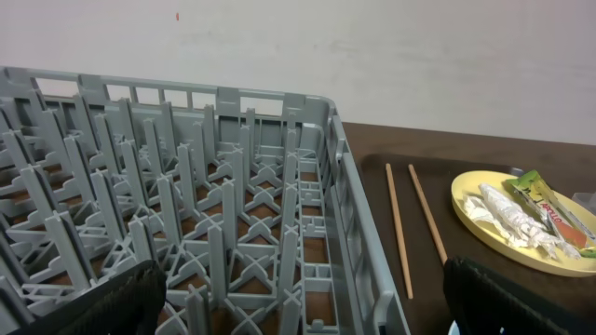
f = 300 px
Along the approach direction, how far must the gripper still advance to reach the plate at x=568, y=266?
Approximately 17.3 centimeters.
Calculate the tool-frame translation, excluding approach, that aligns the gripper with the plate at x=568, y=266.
Right by 28.9 centimeters, down by 16.4 centimeters.
